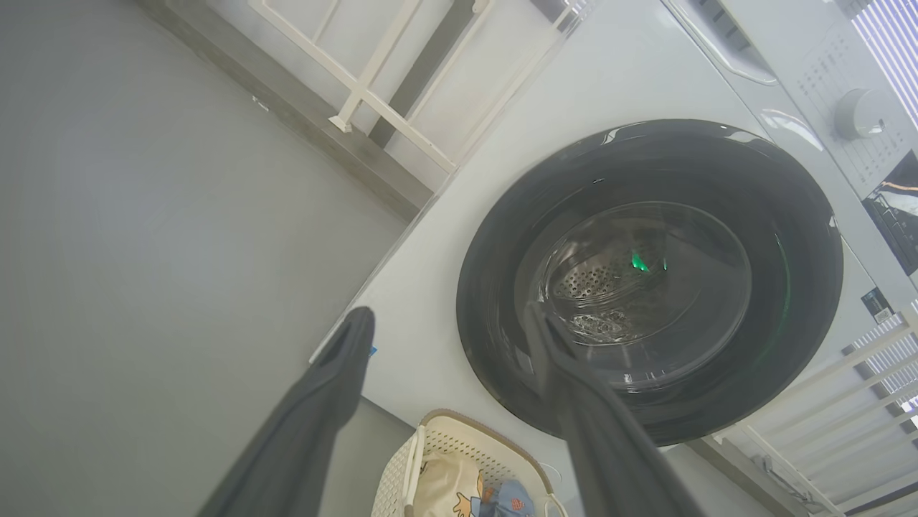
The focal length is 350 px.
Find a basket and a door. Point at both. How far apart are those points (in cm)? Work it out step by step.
Basket: at (401, 477), depth ≈ 49.0 cm
Door: at (502, 301), depth ≈ 49.2 cm
Difference across the image ≈ 28.0 cm
Depth difference = 49.2 − 49.0 = 0.2 cm
Straight-line distance = √(difference across the image² + depth difference²) = √(28.0² + 0.2²) = 28.0 cm
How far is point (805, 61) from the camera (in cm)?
35.6
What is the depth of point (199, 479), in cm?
42.1
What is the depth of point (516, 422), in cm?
62.8
